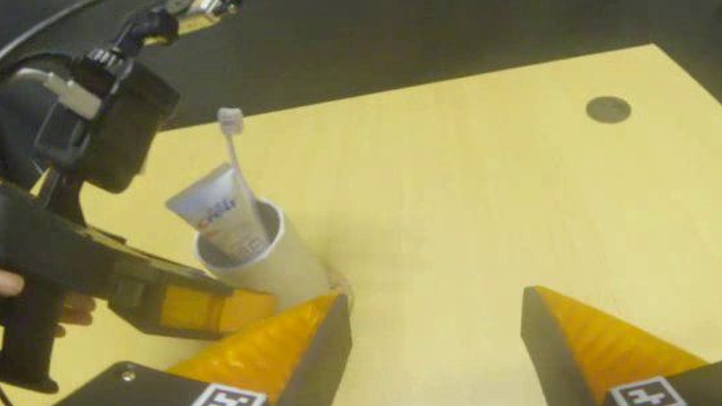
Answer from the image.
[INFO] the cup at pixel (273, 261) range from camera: 30.6 cm
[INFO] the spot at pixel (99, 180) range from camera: 21.3 cm
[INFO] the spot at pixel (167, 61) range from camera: 70.6 cm
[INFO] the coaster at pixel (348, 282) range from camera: 38.8 cm
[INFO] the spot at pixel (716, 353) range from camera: 21.7 cm
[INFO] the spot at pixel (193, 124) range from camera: 80.3 cm
